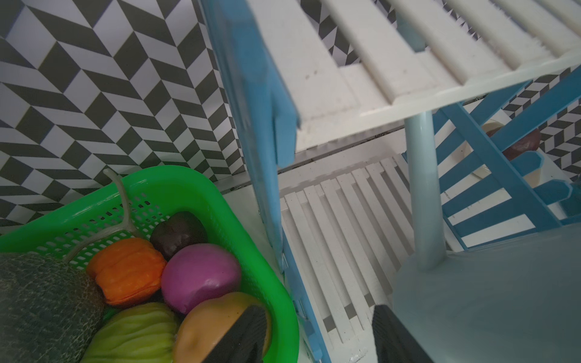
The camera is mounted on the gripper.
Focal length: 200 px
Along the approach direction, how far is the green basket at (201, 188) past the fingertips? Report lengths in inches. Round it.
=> ~6 inches.
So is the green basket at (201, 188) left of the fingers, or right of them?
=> Left.
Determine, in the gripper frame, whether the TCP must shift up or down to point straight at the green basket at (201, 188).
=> Down.
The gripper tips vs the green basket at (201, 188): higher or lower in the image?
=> Lower.
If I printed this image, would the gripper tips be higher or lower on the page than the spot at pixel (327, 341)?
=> Higher.
